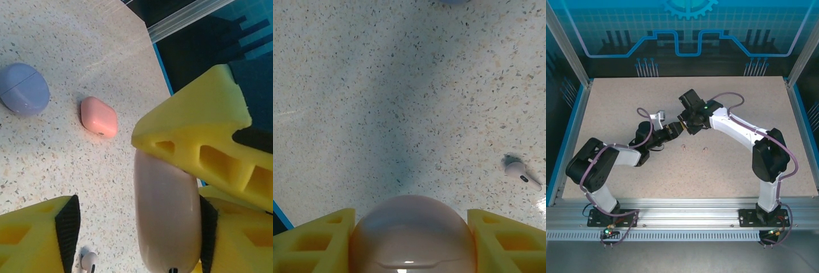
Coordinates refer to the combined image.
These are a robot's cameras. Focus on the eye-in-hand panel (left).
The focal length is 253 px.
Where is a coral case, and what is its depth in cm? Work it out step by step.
Position in the image: (99, 116)
Opposite edges: (79, 106), (117, 129)
Apparent size = sqrt((117 - 79)**2 + (129 - 106)**2) = 44 px
Actual size ~ 5.7 cm
Distance = focal length * actual size / apparent size = 253 * 5.7 / 44 = 32.8 cm
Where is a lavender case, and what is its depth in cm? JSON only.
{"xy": [22, 88], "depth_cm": 21.5}
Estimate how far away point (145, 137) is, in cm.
7.7
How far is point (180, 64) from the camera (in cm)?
76.6
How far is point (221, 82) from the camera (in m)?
0.07
